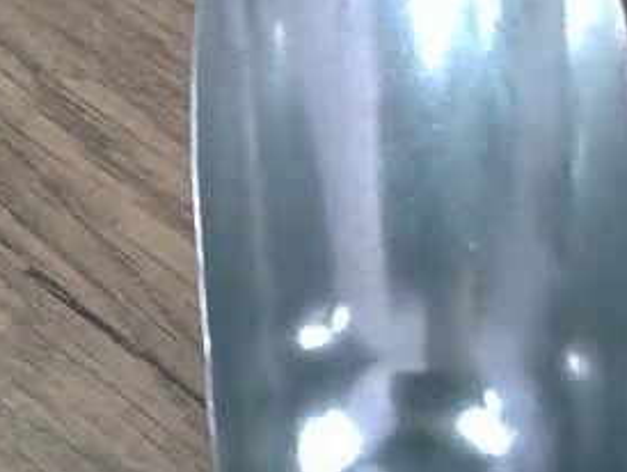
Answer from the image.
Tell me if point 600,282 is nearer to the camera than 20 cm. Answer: Yes.
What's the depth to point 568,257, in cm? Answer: About 13.0 cm.
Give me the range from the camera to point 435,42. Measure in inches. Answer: About 4.9 in.
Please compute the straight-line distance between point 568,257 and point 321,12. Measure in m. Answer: About 0.050 m.
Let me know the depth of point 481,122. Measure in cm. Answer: About 12.6 cm.
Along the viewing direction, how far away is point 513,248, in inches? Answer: About 5.1 in.
